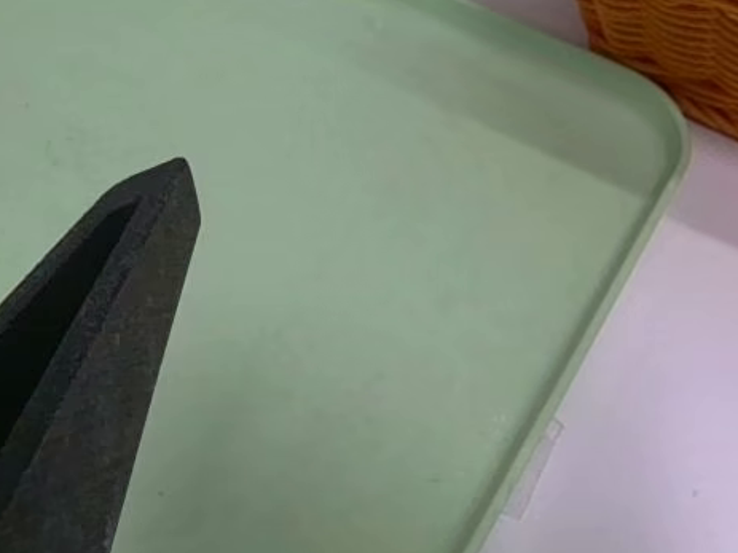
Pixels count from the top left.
How far from the spot at (80, 464) is the spot at (182, 337)? (in inches) A rough figure will do.
approximately 8 inches

What's the camera's distance to the spot at (134, 368)? (in inches) A rough figure will do.
approximately 4 inches

Estimate the camera's range to the spot at (80, 464). (in inches) A rough figure will do.
approximately 3 inches

Find the distance between the spot at (574, 405) and the camera. (in inches) A rough figure will do.
approximately 11 inches

Estimate depth: the spot at (558, 249). (in inches) A rough figure will do.
approximately 12 inches

Which is at less depth: the spot at (182, 337) or the spot at (185, 125)?
the spot at (182, 337)

